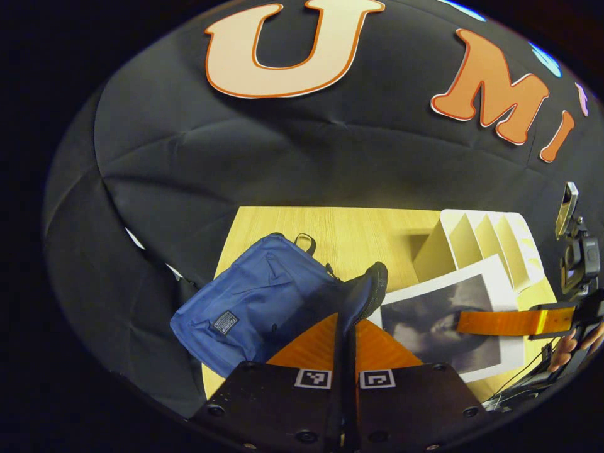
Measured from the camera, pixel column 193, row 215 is 22.8 in away.
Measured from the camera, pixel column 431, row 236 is 15.5 in away.
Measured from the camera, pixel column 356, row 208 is 25.0 in away.
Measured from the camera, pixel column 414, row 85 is 9.6 in away.
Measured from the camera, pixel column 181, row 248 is 25.6 in away.
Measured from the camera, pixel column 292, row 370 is 2.6 in away.
